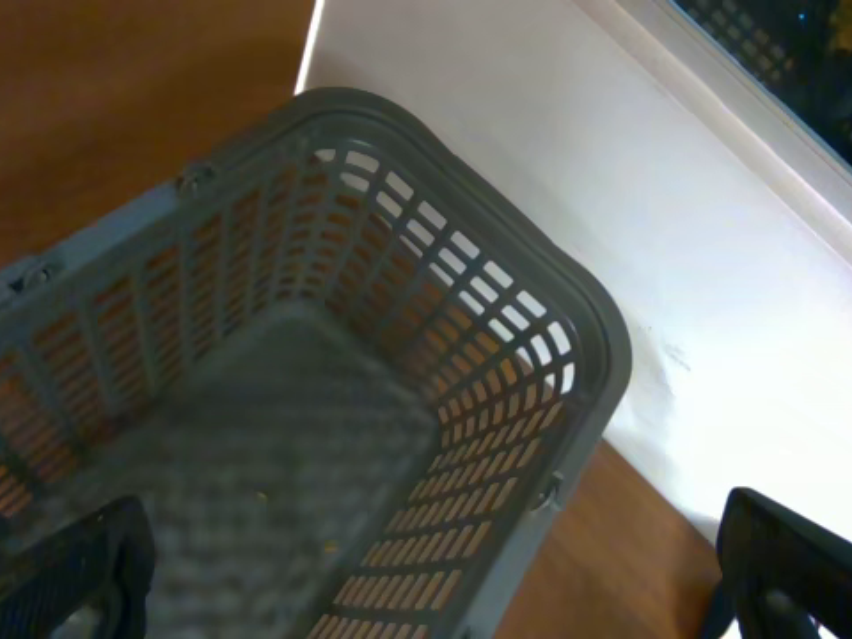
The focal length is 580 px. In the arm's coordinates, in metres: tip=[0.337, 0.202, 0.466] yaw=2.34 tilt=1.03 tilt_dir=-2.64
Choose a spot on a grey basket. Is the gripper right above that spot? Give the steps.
Grey basket: at (457, 283)
Where the gripper would land: (209, 621)
Offset right in the image ~ 0.134 m
Offset up in the image ~ 0.249 m
Image right, in the arm's axes = (cos(yaw), sin(yaw)) = (cos(2.34), sin(2.34)) = (-0.696, 0.718)
Image up, in the arm's axes = (-sin(yaw), cos(yaw)) = (-0.718, -0.696)
Move = offset right * image right + offset up * image up = 0.134 * (-0.696, 0.718) + 0.249 * (-0.718, -0.696) = (-0.272, -0.077) m
Target = tip + move = (0.337, 0.202) + (-0.272, -0.077) = (0.065, 0.125) m
Distance to move = sqrt((-0.272)**2 + (-0.077)**2) = 0.283 m
Lined up (within 0.02 m)? 0.283 >= 0.02, so no
